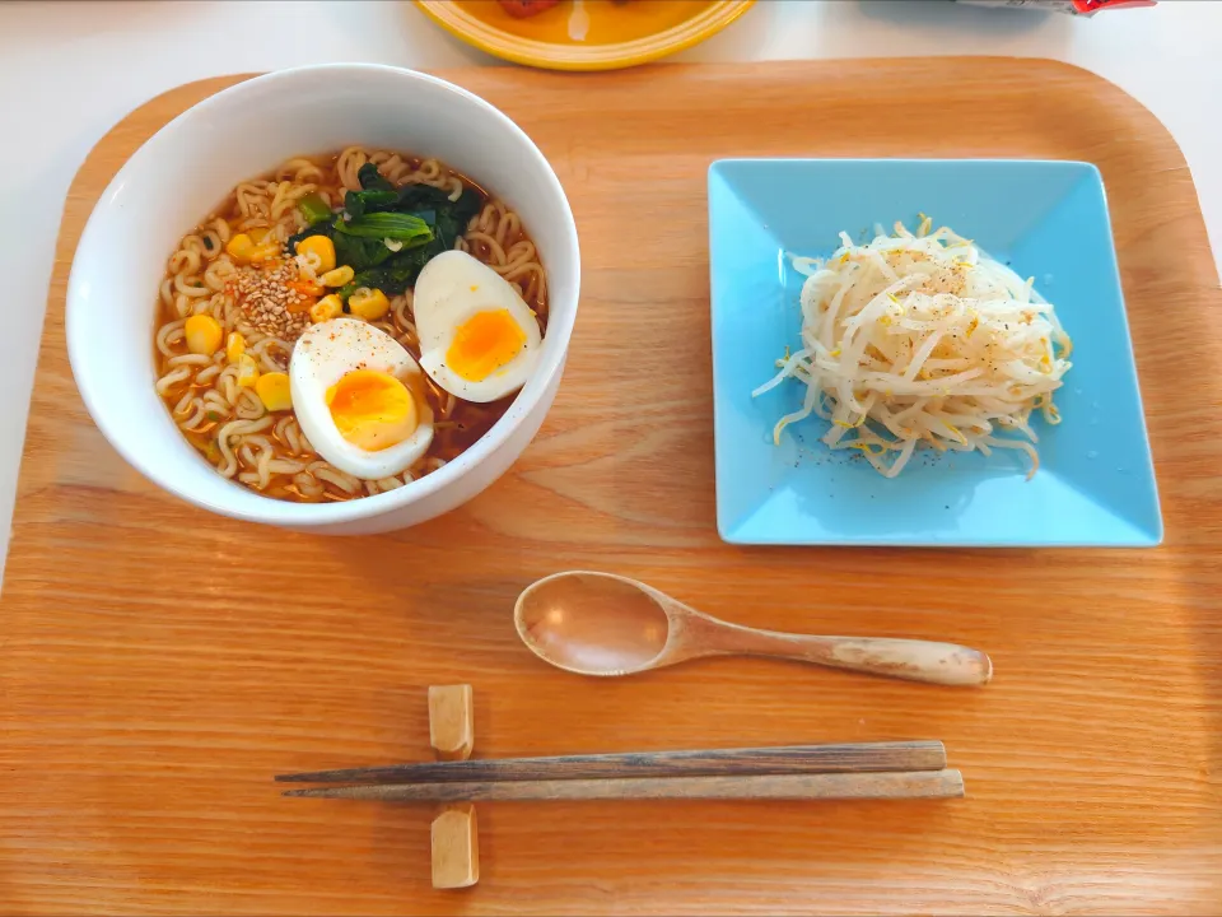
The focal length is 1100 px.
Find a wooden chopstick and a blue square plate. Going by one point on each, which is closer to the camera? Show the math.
Wooden chopstick: pixel (671, 786), depth ≈ 34.5 cm
Blue square plate: pixel (931, 484), depth ≈ 39.2 cm
Compare the depths: 34.5 < 39.2
Answer: wooden chopstick
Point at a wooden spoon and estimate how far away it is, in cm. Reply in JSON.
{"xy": [685, 632], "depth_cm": 36.5}
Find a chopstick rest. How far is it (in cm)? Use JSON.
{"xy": [460, 815], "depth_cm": 34.4}
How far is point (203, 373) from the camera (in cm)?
36.9
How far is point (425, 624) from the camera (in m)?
0.372
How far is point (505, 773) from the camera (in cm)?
34.6
